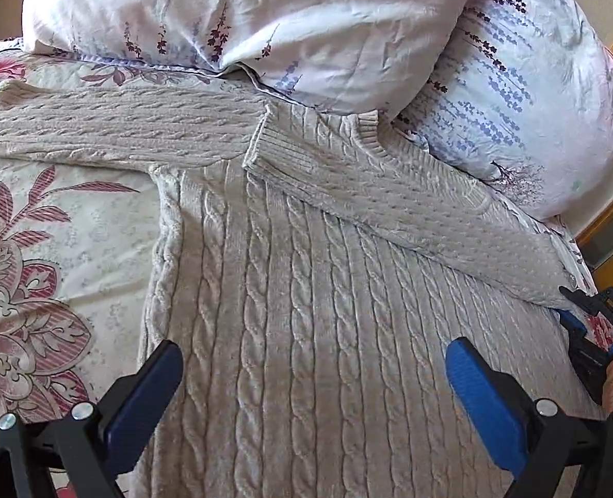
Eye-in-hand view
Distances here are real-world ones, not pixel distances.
| the point at (278, 139)–the point at (120, 401) distance | 23.8 centimeters. |
| the point at (111, 325)–the point at (205, 244) distance | 6.5 centimeters. |
| the point at (73, 245)–the point at (473, 121) distance | 43.7 centimeters. |
| nearer item, the point at (205, 244) vs the point at (120, 401) | The point at (120, 401). |
| farthest of the point at (278, 139) and the point at (97, 271) | The point at (278, 139). |
| further back: the point at (111, 325) or the point at (473, 121) | The point at (473, 121). |
